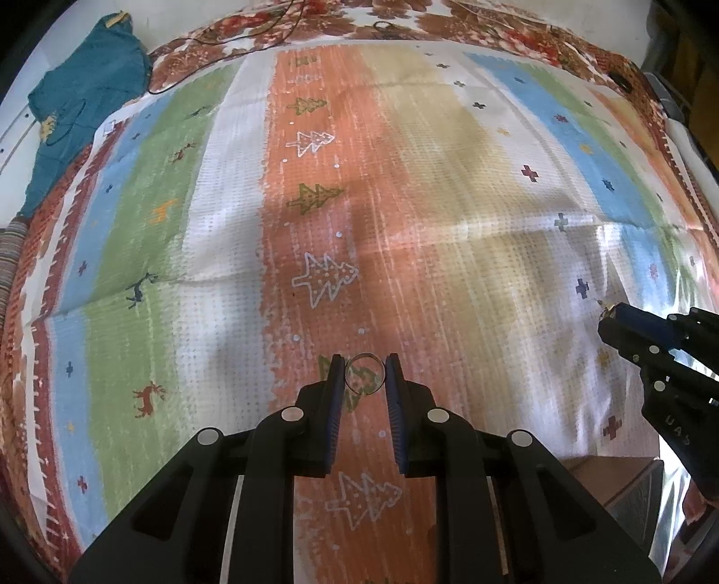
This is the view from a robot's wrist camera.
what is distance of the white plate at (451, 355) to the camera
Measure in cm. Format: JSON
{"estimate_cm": null}

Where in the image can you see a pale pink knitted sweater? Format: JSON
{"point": null}

